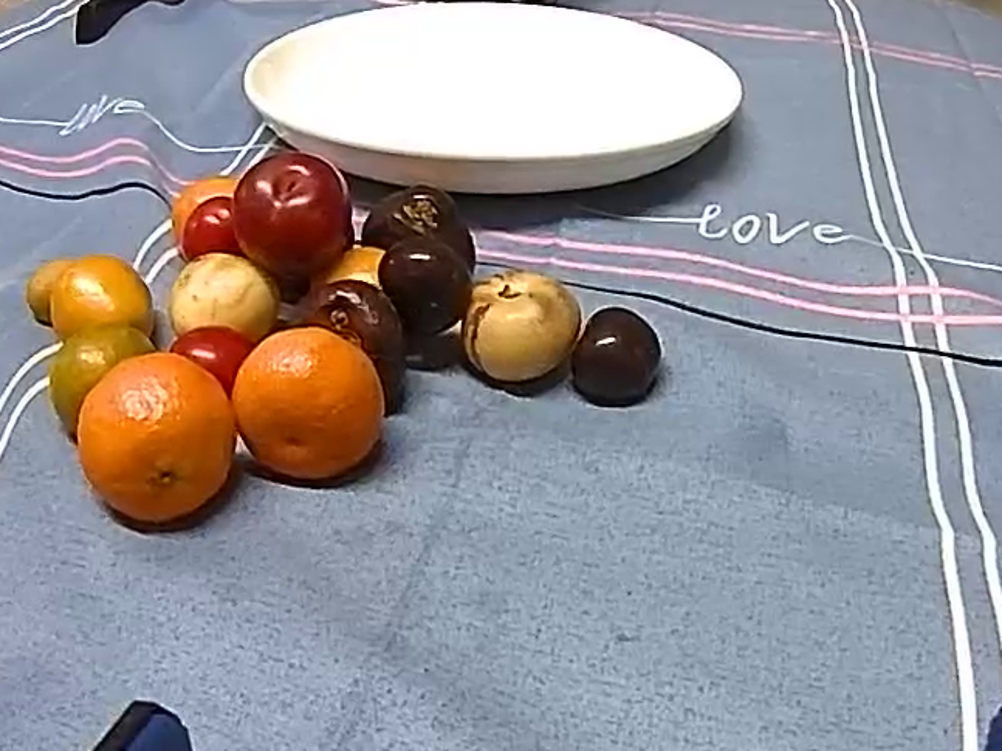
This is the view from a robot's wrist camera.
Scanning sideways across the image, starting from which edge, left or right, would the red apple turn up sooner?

Left.

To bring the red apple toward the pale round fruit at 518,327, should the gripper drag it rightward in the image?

Yes.

